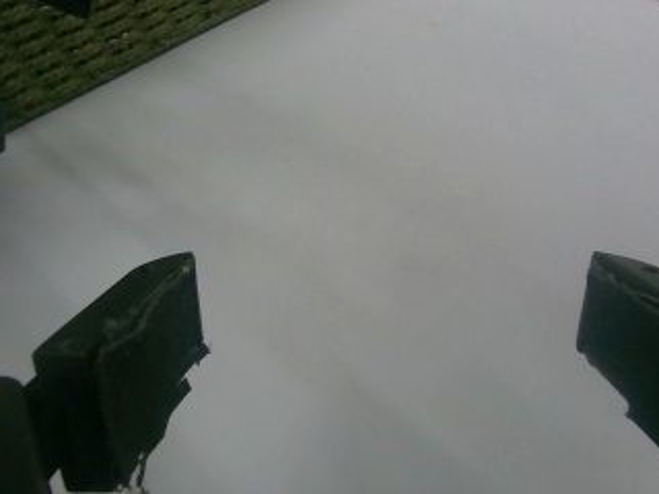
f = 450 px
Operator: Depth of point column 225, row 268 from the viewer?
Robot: 22.3 cm
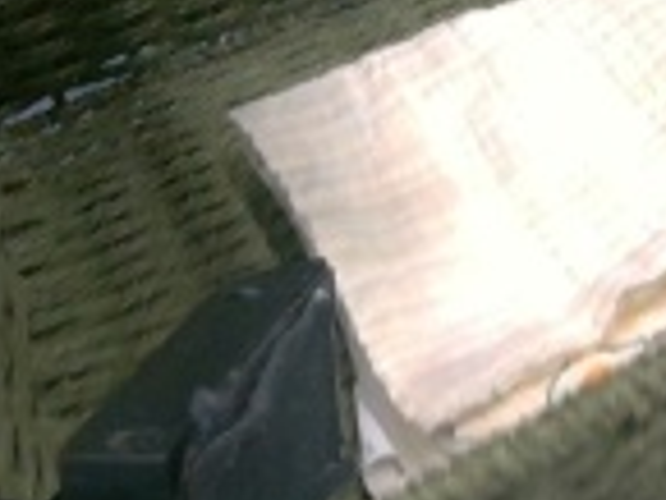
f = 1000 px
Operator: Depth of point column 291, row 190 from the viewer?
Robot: 28.6 cm
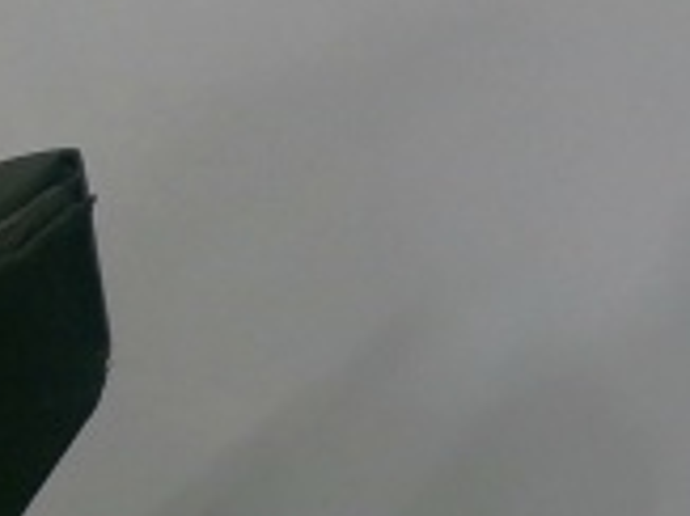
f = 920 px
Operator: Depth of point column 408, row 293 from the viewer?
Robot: 14.3 cm
